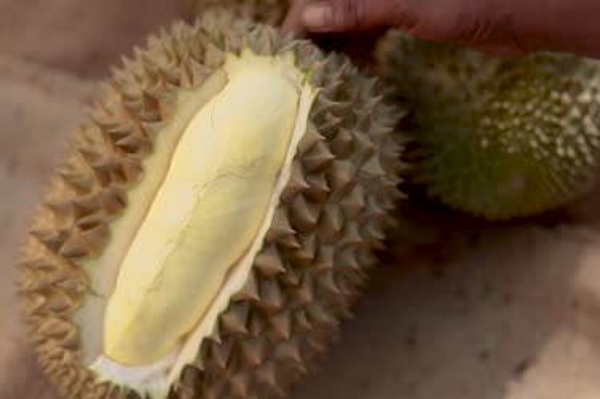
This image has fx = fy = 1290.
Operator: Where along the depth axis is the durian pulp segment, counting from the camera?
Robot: Roughly 63 centimetres.
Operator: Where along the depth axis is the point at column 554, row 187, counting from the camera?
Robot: Roughly 77 centimetres.
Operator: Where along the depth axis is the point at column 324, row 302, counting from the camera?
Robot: Roughly 67 centimetres.
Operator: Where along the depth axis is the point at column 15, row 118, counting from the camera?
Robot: Roughly 84 centimetres.
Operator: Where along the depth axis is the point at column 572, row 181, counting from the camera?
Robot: Roughly 77 centimetres.
